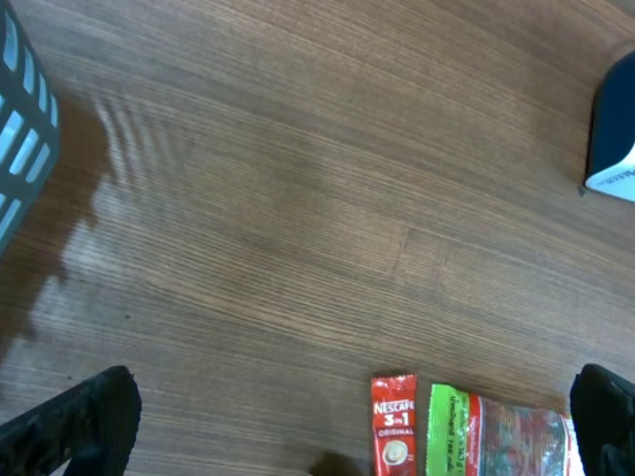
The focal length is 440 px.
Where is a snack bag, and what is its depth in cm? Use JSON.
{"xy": [493, 437], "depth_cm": 33.7}
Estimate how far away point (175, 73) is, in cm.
29.3
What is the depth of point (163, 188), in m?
0.283
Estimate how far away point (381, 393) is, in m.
0.312
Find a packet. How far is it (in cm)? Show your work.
Location: (393, 389)
Edge pixels: (373, 425), (415, 425)
Apparent size = 415 - 373 = 42 px
Actual size ≈ 3.1 cm
Distance from the camera = focal length * actual size / apparent size = 440 * 3.1 / 42 = 32.5 cm
